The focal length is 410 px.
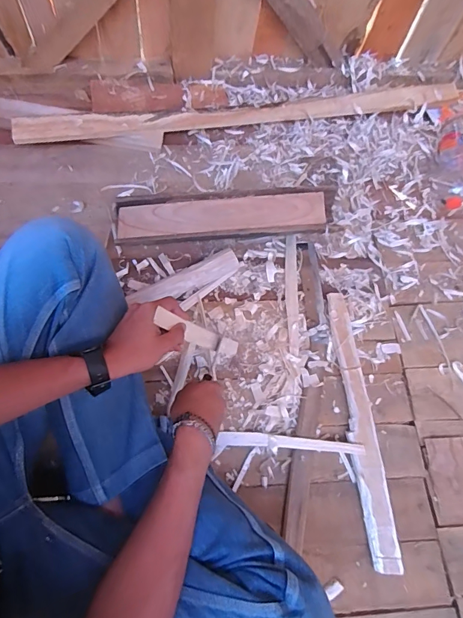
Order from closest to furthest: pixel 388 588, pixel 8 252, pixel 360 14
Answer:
pixel 8 252
pixel 388 588
pixel 360 14

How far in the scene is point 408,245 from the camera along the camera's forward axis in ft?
2.81

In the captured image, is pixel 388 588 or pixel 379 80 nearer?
pixel 388 588

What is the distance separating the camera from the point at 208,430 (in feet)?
1.64

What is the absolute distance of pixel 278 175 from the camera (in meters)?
0.86

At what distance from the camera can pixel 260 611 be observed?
0.40m

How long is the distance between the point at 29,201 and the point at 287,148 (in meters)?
0.55

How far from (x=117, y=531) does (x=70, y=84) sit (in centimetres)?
86.3

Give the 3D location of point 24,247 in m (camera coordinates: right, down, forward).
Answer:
(-0.256, -0.075, 0.476)

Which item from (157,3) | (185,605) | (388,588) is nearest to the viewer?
(185,605)

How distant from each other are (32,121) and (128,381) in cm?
55.5

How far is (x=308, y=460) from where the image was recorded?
690 mm

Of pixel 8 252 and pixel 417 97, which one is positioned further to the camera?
pixel 417 97

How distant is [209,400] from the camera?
0.54 meters

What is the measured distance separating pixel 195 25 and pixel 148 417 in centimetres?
74.4

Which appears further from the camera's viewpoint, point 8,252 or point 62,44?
point 62,44

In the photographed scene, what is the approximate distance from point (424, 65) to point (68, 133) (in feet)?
2.74

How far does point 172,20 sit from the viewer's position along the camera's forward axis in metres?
0.80

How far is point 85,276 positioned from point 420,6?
89.5 centimetres

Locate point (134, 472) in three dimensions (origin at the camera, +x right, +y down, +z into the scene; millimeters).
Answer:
(-132, 218, 533)

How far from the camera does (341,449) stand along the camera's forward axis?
2.214 feet

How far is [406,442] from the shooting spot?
72.9cm

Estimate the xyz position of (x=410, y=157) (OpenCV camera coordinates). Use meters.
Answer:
(0.386, -0.333, 0.939)
